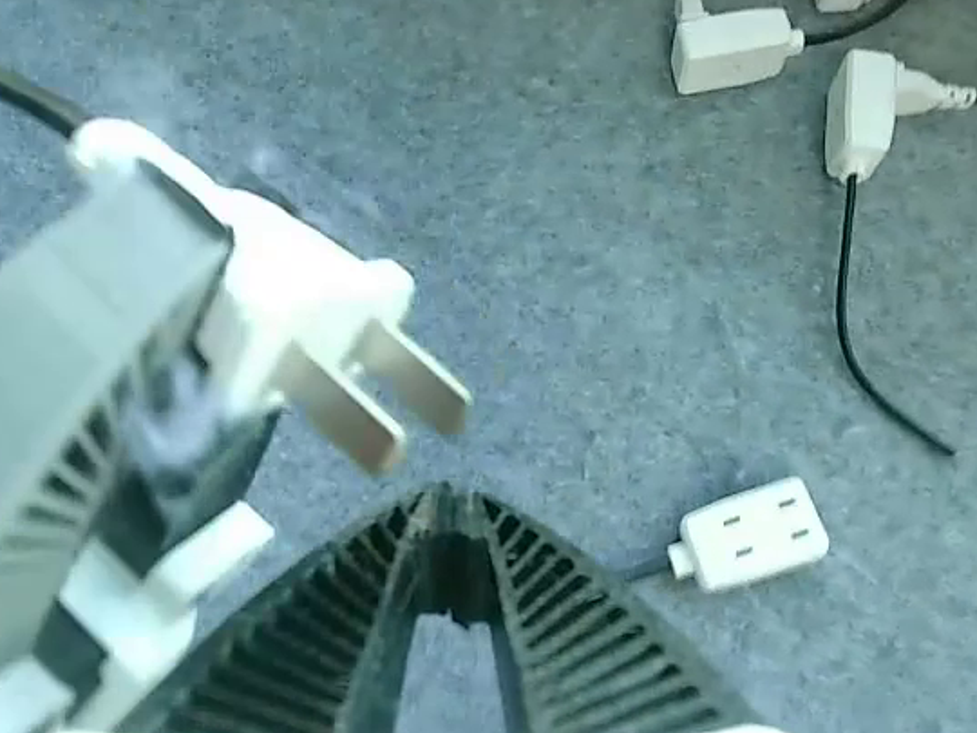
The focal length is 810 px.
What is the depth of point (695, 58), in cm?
35.9
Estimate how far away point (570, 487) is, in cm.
33.7
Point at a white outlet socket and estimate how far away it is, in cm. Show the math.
Pixel: (749, 534)
Opposite edges: (670, 564), (817, 513)
Apparent size = √((817 − 670)² + (564 − 513)²) = 156 px
Real size ≈ 5.8 cm
Distance = focal length × real size / apparent size = 810 × 5.8 / 156 = 30.1 cm
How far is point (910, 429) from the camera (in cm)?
33.3
